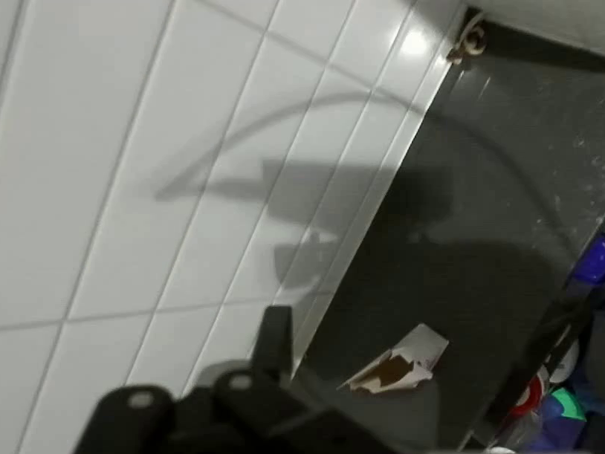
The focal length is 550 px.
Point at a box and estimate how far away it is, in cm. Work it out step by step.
Pixel: (421, 348)
Endpoints: (385, 352), (413, 388)
Span in pixels = √((413 − 385)² + (388 − 352)²) = 46 px
Physical span ≈ 4.4 cm
Depth = focal length × physical span / span in pixels = 550 × 4.4 / 46 = 52.6 cm
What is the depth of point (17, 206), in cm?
30.7
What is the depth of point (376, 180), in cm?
57.5
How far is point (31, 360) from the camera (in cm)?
36.9
